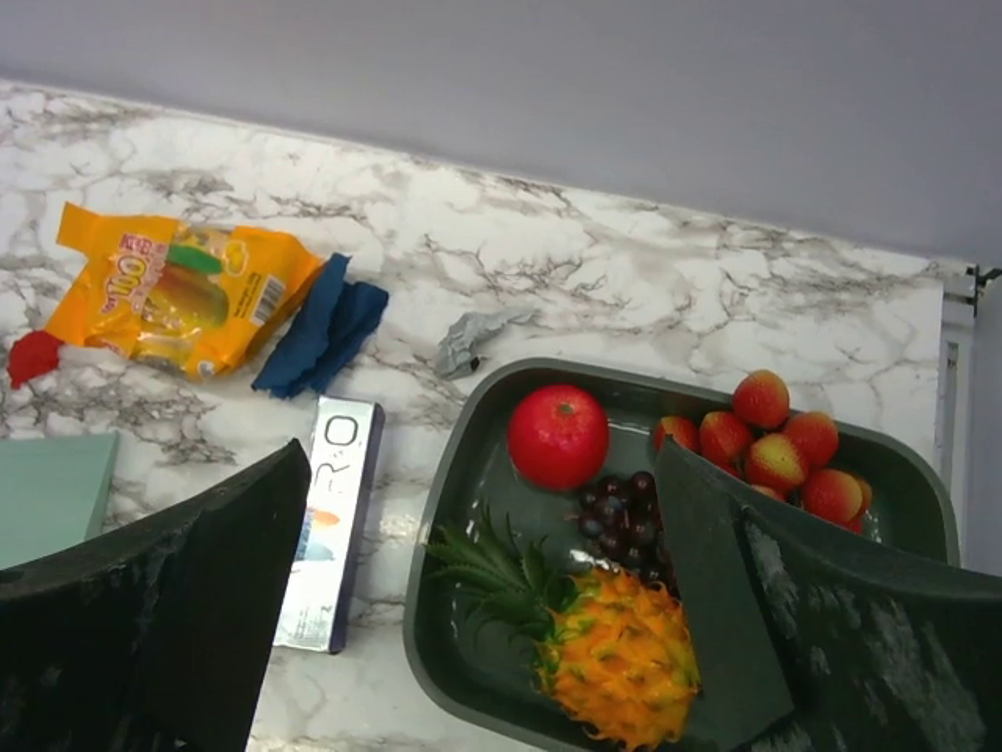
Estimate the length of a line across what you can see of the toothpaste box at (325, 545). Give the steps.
True size ≈ 18.4 cm
Opposite edges: (308, 648), (351, 400)
Size in the image = sqrt((351 - 308)^2 + (648 - 400)^2) = 252 px
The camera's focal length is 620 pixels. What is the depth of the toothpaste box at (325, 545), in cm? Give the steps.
Depth = focal length * true size / size in the image = 620 * 18.4 / 252 = 45.3 cm
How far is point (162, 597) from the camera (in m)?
0.086
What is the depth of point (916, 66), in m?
0.382
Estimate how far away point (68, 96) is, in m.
0.660
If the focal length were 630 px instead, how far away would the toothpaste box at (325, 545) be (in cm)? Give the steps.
Depth = focal length * true size / size in the image = 630 * 18.4 / 252 = 46.0 cm
